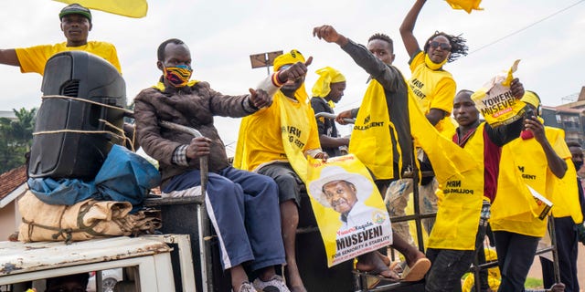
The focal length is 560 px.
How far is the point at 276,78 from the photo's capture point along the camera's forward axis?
323 centimetres

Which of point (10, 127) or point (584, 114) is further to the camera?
point (584, 114)

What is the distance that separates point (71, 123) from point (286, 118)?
4.59ft

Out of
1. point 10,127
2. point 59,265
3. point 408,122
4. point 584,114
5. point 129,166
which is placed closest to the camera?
point 59,265

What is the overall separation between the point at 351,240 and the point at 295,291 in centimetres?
40

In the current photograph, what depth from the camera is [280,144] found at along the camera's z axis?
12.0 ft

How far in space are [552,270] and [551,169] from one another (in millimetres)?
1401

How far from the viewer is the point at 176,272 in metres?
2.49

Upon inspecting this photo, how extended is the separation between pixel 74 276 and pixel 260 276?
2.94ft

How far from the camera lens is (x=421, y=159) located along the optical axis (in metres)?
4.05

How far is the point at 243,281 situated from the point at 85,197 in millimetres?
884

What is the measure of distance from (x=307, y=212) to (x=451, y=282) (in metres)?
1.03

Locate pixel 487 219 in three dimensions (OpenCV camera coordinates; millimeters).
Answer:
(1330, 501, 3783)

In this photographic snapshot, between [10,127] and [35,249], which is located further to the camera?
[10,127]

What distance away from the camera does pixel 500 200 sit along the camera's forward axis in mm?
4238

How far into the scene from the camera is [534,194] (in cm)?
425

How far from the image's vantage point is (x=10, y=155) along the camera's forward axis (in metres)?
35.2

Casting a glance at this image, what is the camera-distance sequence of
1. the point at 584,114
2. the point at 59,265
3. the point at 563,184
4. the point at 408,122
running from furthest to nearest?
the point at 584,114 → the point at 563,184 → the point at 408,122 → the point at 59,265

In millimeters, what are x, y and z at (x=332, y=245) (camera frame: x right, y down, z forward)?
(208, 523, 2904)

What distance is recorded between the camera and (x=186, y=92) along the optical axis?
3.32 m

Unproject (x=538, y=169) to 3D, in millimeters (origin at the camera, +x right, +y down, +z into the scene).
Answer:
(2133, 202, 4809)

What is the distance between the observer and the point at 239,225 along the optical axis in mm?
2695

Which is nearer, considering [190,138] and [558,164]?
[190,138]
